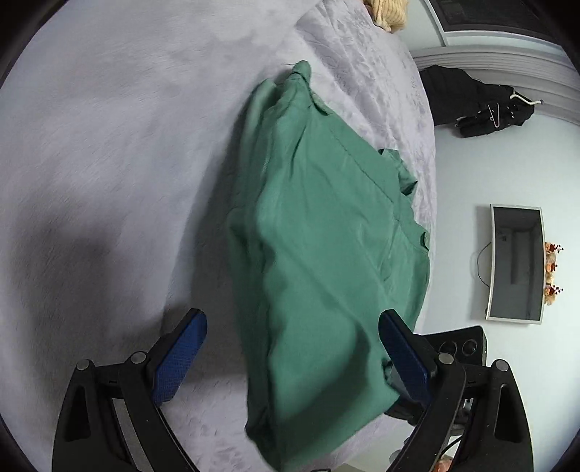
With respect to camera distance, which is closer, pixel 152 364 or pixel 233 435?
pixel 152 364

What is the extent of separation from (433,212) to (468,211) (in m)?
0.883

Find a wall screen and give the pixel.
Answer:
(515,265)

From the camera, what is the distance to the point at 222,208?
0.144m

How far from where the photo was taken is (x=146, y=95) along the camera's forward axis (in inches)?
3.11

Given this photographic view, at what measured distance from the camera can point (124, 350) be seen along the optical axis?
0.091m

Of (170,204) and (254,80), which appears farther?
(254,80)

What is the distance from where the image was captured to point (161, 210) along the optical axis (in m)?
0.114

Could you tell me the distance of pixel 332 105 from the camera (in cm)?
21.5

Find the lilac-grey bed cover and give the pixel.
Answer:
(109, 145)

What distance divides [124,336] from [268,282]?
0.296 feet

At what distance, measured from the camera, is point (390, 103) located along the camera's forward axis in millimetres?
389

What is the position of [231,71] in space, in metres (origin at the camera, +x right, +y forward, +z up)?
(-0.045, 0.124, 0.131)

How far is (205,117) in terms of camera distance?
0.124m

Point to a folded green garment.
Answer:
[319, 254]

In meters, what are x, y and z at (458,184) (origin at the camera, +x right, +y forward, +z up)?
(1.184, 1.226, 0.453)

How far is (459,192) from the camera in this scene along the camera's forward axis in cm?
120.8

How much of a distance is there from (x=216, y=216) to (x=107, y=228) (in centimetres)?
7.3

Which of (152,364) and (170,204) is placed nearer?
(152,364)

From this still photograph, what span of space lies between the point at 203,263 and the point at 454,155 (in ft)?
6.161
